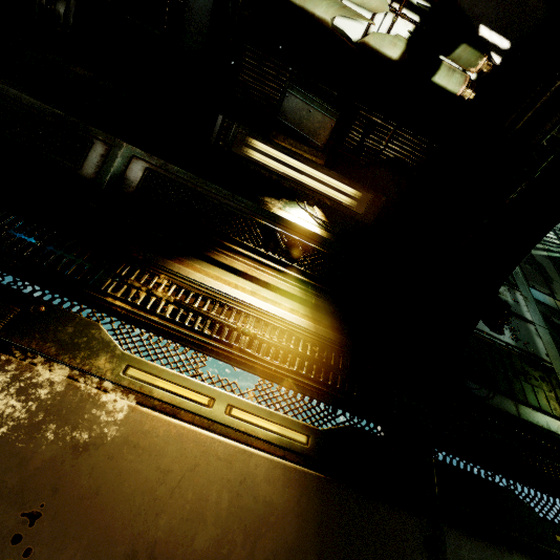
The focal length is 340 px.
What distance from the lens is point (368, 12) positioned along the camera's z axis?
145 inches

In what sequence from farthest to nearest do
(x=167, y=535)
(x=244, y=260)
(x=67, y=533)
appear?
(x=244, y=260) → (x=167, y=535) → (x=67, y=533)

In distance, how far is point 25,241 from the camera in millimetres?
2720

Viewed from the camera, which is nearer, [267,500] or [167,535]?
[167,535]

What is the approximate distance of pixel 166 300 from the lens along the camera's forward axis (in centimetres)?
284

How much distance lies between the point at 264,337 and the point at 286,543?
140cm

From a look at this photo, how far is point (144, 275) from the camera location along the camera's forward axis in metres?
2.92

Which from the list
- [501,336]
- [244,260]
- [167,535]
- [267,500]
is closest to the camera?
[167,535]

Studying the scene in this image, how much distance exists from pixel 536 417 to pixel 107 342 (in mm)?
4270

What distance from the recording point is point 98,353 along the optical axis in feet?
7.78

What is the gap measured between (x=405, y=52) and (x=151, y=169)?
3132 millimetres

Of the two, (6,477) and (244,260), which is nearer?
(6,477)

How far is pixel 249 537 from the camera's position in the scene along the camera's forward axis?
81.9 inches

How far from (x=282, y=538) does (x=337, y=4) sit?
15.9 feet

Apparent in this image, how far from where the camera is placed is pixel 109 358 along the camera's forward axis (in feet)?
7.81

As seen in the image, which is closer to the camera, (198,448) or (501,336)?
(198,448)

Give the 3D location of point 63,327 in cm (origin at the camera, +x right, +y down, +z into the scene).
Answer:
(-149, 32, 240)

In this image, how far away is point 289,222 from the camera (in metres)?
3.46

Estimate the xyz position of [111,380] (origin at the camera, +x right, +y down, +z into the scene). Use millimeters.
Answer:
(-1104, 655, 2302)

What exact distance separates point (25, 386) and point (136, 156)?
2.18 meters

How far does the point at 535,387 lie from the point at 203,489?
3.89m

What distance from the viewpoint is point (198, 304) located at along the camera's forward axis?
9.71ft

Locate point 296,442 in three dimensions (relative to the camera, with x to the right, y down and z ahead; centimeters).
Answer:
(12, 116, 248)
